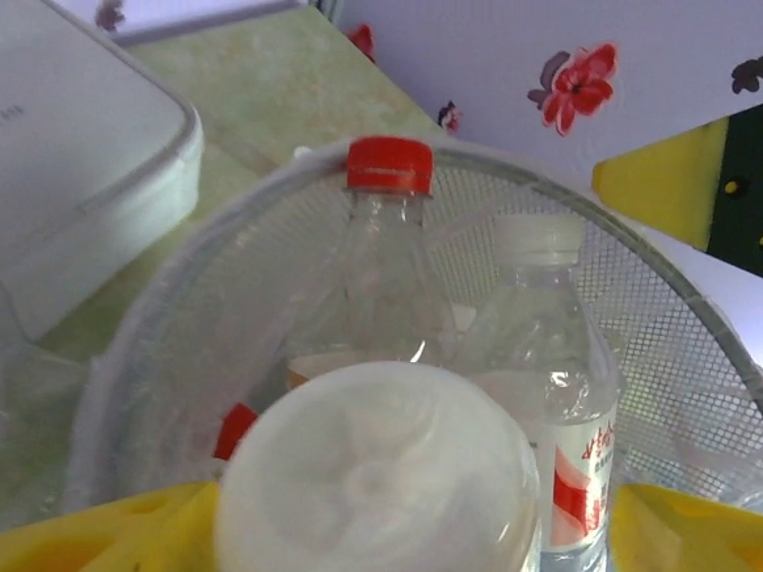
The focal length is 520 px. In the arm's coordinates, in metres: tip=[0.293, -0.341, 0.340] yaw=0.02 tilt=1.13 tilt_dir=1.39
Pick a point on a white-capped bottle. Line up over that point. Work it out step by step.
White-capped bottle: pixel (548, 381)
Where the gripper would land: (416, 475)
Offset right in the picture ≈ 0.072 m
Offset up in the picture ≈ 0.056 m
Picture right, in the arm's axes = (cos(yaw), sin(yaw)) = (cos(0.02), sin(0.02)) = (1.000, 0.020)
Picture up, in the arm's axes = (-sin(yaw), cos(yaw)) = (-0.020, 1.000)
Move = offset right × picture right + offset up × picture up = 0.072 × (1.000, 0.020) + 0.056 × (-0.020, 1.000) = (0.071, 0.057) m
New position = tip + move = (0.293, -0.341) + (0.071, 0.057) = (0.364, -0.284) m
Distance to move = √(0.071² + 0.057²) = 0.091 m
Lined up already (within 0.02 m)? 0.091 ≥ 0.02, so no
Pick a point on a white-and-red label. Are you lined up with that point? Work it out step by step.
White-and-red label: pixel (587, 459)
Where the gripper would land: (416, 475)
Offset right in the picture ≈ 0.090 m
Offset up in the picture ≈ 0.031 m
Picture right, in the arm's axes = (cos(yaw), sin(yaw)) = (cos(0.02), sin(0.02)) = (1.000, 0.020)
Picture up, in the arm's axes = (-sin(yaw), cos(yaw)) = (-0.020, 1.000)
Move = offset right × picture right + offset up × picture up = 0.090 × (1.000, 0.020) + 0.031 × (-0.020, 1.000) = (0.089, 0.033) m
New position = tip + move = (0.293, -0.341) + (0.089, 0.033) = (0.382, -0.308) m
Distance to move = √(0.089² + 0.033²) = 0.095 m
Lined up (within 0.02 m)? 0.095 ≥ 0.02, so no
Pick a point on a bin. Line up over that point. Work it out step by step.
Bin: pixel (673, 348)
Where the gripper would land: (416, 475)
Offset right in the picture ≈ 0.166 m
Offset up in the picture ≈ 0.101 m
Picture right, in the arm's axes = (cos(yaw), sin(yaw)) = (cos(0.02), sin(0.02)) = (1.000, 0.020)
Picture up, in the arm's axes = (-sin(yaw), cos(yaw)) = (-0.020, 1.000)
Move = offset right × picture right + offset up × picture up = 0.166 × (1.000, 0.020) + 0.101 × (-0.020, 1.000) = (0.164, 0.104) m
New position = tip + move = (0.293, -0.341) + (0.164, 0.104) = (0.457, -0.237) m
Distance to move = √(0.164² + 0.104²) = 0.194 m
Lined up already (within 0.02 m)? 0.194 ≥ 0.02, so no
